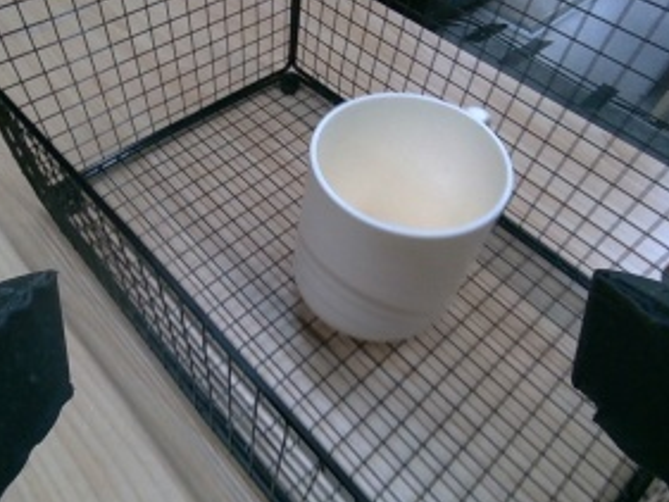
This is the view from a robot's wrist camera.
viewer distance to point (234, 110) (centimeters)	36
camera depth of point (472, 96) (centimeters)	39
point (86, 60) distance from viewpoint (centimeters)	38
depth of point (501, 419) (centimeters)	25
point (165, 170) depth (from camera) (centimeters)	32
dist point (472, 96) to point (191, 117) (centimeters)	20
